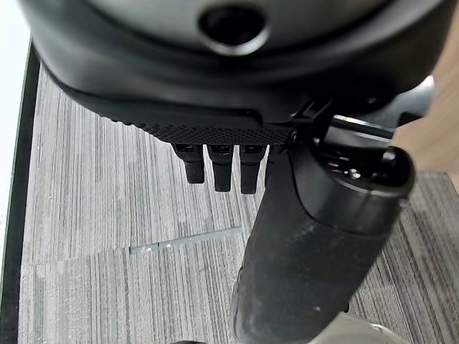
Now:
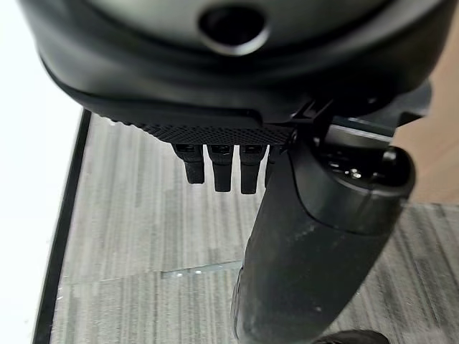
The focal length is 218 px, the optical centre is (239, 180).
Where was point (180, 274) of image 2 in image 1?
[149, 249]
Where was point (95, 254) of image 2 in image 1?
[56, 233]
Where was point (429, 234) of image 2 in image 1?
hidden
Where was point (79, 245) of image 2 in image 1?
[38, 224]
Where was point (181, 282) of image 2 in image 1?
[150, 257]
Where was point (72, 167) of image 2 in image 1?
[19, 139]
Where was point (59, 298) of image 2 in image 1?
[22, 279]
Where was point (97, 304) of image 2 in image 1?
[64, 283]
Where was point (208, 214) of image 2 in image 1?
[176, 187]
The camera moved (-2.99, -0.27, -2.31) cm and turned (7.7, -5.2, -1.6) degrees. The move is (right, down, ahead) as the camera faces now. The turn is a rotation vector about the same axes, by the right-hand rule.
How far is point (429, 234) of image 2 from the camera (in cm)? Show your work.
In image 1: hidden, so can't triangulate
Estimated depth: about 48.3 cm
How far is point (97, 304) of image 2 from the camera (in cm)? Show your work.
In image 1: (64, 283)
Lens distortion: small
Without the rotation = (64, 283) rotated by (-7.7, 5.2, 1.6) degrees = (80, 308)
Disparity in x = 80 - 97 = -17 px
Pixels from centre = 80 - 239 = -159 px
Depth = (focal length * move right - pixels from centre * move ahead) / disparity = (218 * (-2.99) - (-159) * (-2.31)) / (-17) = (-651.82 - 367.29) / (-17) = -1019.11 / (-17) = 59.9 cm
